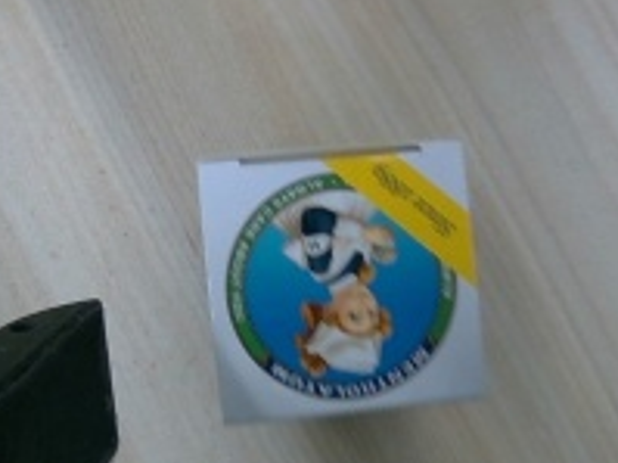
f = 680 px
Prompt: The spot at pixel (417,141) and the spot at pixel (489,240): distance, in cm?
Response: 3.2

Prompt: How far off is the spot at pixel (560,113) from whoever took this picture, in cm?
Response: 17.7

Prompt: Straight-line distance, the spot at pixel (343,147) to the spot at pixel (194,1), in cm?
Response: 5.5

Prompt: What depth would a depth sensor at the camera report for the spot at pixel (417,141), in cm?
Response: 17.6

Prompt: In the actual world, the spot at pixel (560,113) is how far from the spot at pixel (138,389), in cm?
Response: 13.2

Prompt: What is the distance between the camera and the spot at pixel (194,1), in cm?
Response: 18.6

